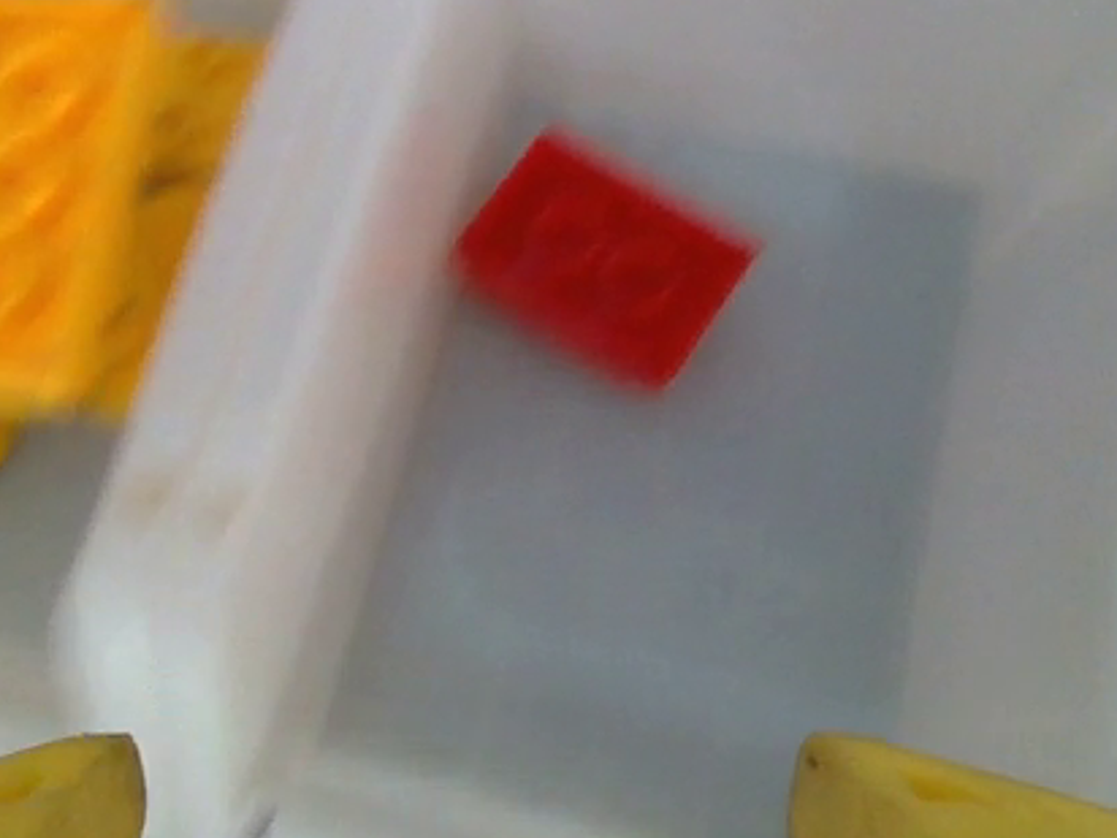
**Question:** Suppose I flip the picture like a mirror. Where does the yellow-orange bricks land relative to the single red brick near (605, 253): right or left?
a: left
b: right
**Answer:** b

**Question:** Which horizontal direction in the image must a gripper holding the single red brick near (605, 253) go to deliver it to the yellow-orange bricks, right or left?
a: right
b: left
**Answer:** b

